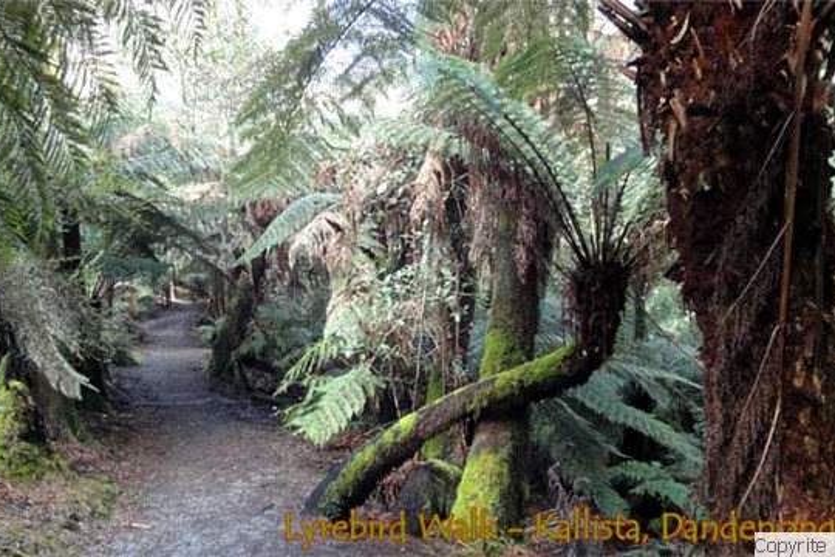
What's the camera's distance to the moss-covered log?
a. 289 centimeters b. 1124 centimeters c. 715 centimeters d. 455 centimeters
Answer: d.
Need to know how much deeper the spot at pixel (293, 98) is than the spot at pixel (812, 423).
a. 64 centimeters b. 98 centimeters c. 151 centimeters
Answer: b.
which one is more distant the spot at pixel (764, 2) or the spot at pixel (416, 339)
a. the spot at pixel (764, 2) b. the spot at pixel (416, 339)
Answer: b.
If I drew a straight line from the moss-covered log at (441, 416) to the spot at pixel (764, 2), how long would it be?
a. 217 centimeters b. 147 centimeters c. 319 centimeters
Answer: c.
